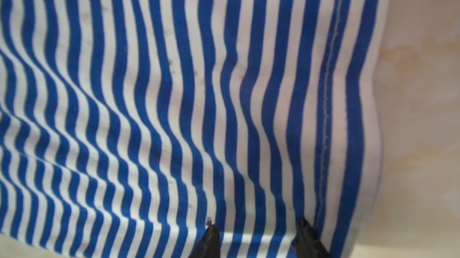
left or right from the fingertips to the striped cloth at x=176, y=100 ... Left.
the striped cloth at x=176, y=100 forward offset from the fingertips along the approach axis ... 0.019 metres.
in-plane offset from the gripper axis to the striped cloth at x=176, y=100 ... Left by 0.037 metres, then up by 0.057 metres.
